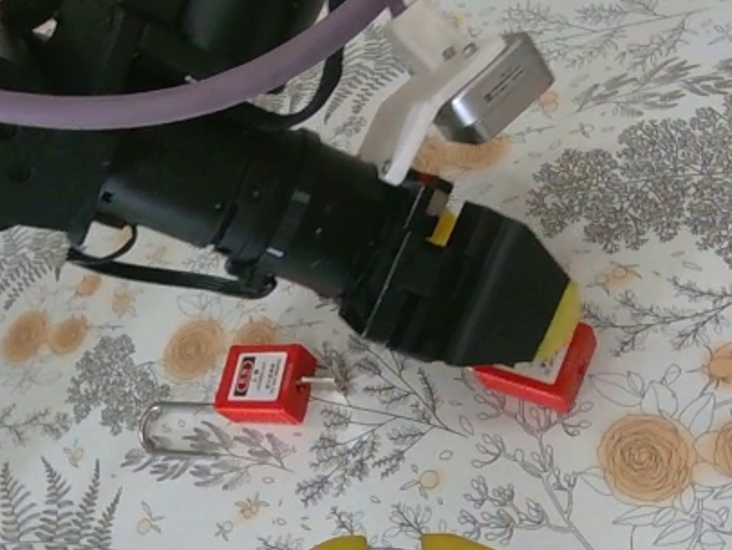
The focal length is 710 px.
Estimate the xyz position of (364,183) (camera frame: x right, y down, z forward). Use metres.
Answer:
(-0.001, -0.034, 0.268)

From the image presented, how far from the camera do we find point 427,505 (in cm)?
32.2

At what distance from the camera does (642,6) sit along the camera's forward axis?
1.412 feet

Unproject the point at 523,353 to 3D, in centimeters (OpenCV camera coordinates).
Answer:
(6.2, 3.1, 27.4)

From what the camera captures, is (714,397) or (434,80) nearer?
(434,80)

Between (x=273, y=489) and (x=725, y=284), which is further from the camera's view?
(x=273, y=489)

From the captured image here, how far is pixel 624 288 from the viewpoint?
0.341 meters

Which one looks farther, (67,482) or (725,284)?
(67,482)

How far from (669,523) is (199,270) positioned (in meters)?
0.310

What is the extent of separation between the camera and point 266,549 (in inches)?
13.45

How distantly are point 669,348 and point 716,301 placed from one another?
0.032 meters

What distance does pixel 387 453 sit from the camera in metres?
0.343

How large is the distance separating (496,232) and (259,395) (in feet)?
0.544

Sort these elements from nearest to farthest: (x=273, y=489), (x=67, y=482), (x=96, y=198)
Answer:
(x=96, y=198) < (x=273, y=489) < (x=67, y=482)

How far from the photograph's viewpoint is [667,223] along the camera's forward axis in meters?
0.350

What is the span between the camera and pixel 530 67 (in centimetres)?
27.2

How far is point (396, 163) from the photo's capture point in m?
0.269

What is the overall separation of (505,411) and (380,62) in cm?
27.5

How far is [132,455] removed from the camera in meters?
0.402

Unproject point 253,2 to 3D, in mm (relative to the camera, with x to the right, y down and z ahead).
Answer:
(-34, -82, 216)

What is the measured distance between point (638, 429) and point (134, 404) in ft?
0.932

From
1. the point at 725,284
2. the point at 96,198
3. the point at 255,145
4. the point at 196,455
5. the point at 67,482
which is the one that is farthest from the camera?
the point at 67,482

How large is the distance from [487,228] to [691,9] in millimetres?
256
